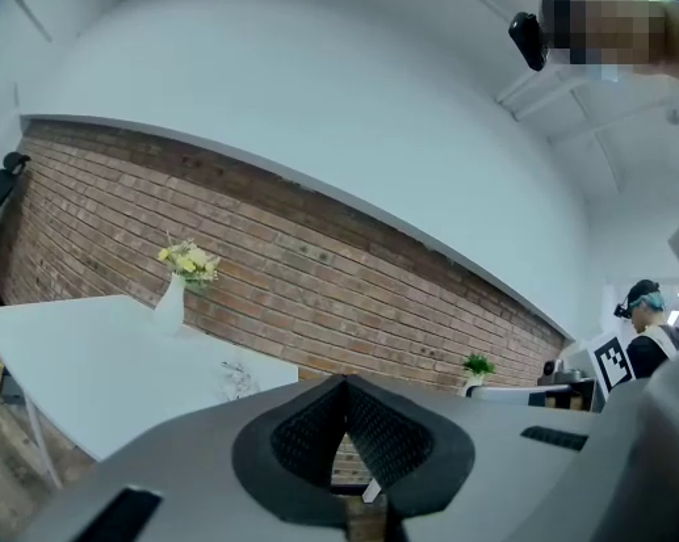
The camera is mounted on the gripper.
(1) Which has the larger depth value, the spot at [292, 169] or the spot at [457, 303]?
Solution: the spot at [457, 303]
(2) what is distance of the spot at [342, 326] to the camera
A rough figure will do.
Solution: 79 centimeters
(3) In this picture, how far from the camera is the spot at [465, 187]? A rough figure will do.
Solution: 79 centimeters
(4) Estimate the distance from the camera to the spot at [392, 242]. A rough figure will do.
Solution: 85 centimeters
